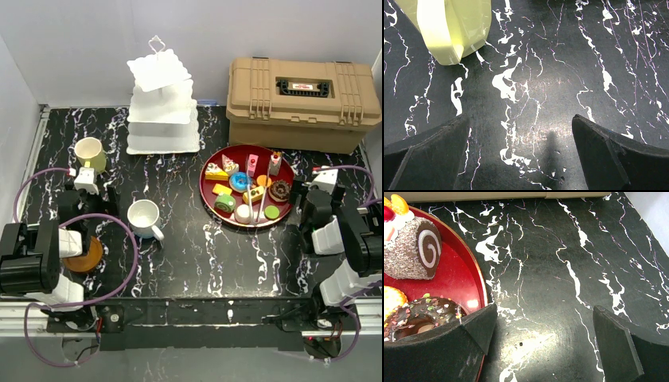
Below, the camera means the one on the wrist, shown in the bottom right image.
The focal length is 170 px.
Q: What's the horizontal offset of the chocolate swirl roll at x=411, y=247 from the tool tip in this view? (Unit: cm) Round it. Format: JSON Positive means right.
A: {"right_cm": -11}
Q: State the lateral offset of the sprinkled doughnut at x=424, y=312 with respect to the gripper tips. (Unit: cm) Round it. Format: JSON Positive means right.
A: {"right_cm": -10}
Q: If the end effector travels 9 centimetres straight along where it's pointed, does it stop short of the chocolate swirl roll at x=411, y=247? Format: JSON
A: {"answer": false}
